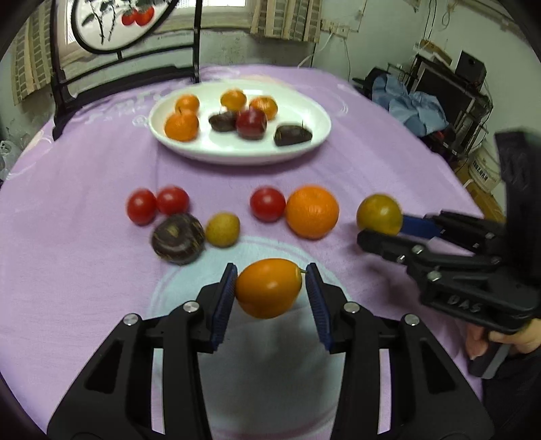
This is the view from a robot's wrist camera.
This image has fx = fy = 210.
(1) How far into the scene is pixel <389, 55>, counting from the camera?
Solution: 91.8 cm
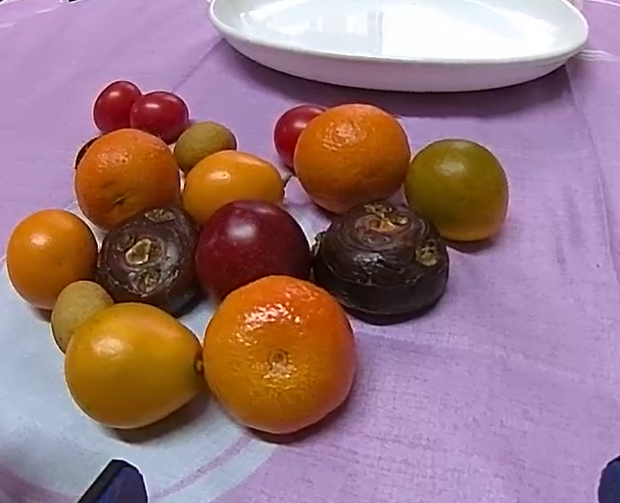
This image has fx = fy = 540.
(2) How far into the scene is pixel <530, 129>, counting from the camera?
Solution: 26.3 cm
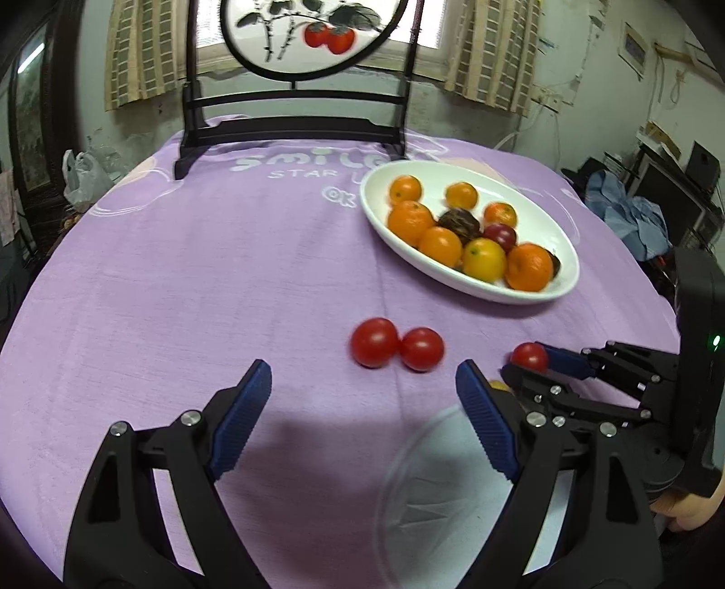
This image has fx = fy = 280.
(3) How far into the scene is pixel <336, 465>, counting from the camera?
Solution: 12.6 cm
